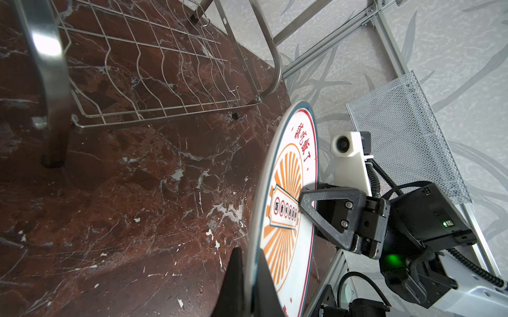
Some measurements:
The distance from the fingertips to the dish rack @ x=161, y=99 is 286 mm.
